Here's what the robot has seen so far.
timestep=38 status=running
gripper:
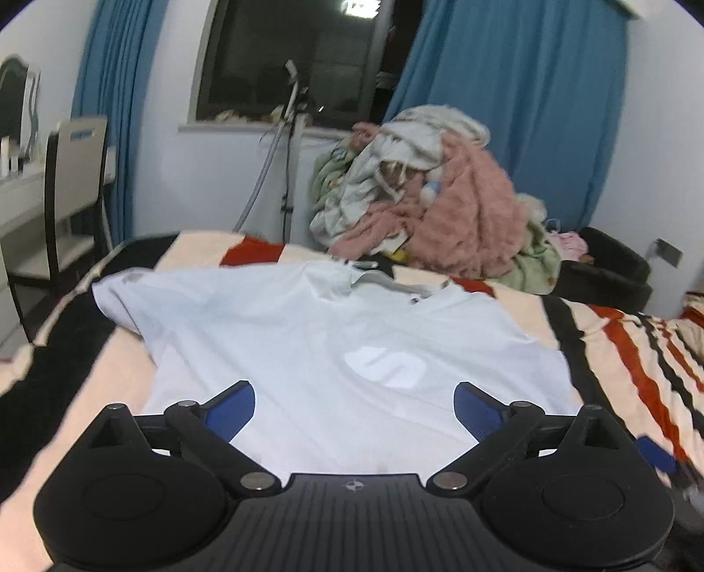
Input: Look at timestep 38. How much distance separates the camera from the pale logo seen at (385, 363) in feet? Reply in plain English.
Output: The distance between the lens and the pale logo seen at (385, 363) is 1.3 feet.
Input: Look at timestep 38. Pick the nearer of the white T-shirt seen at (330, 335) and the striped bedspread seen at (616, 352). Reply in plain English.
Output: Measured from the camera, the closer of the white T-shirt seen at (330, 335) and the striped bedspread seen at (616, 352) is the white T-shirt.
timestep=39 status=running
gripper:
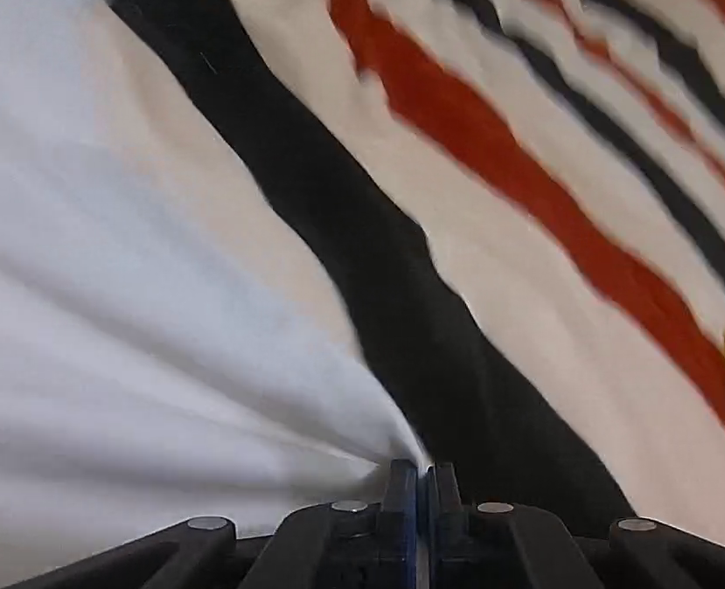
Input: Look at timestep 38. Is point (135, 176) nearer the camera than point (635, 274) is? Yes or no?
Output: No.
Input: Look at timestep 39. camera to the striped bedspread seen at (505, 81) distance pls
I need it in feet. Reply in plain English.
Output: The picture puts the striped bedspread seen at (505, 81) at a depth of 1.7 feet.
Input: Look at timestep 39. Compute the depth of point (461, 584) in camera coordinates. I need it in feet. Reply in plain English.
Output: Seen from the camera, point (461, 584) lies at a depth of 0.3 feet.
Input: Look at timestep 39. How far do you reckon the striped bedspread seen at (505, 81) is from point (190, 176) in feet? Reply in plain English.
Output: The direct distance between the striped bedspread seen at (505, 81) and point (190, 176) works out to 1.1 feet.
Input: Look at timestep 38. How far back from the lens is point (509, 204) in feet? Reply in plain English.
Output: Point (509, 204) appears at a camera distance of 3.6 feet.
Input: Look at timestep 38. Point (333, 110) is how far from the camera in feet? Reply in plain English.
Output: The depth of point (333, 110) is 4.9 feet.
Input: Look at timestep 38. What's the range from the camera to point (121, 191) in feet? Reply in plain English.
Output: From where the picture was taken, point (121, 191) is about 4.5 feet away.
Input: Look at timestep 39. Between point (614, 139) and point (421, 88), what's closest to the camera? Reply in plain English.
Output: Comparing point (614, 139) and point (421, 88), the smaller distance from the camera belongs to point (421, 88).
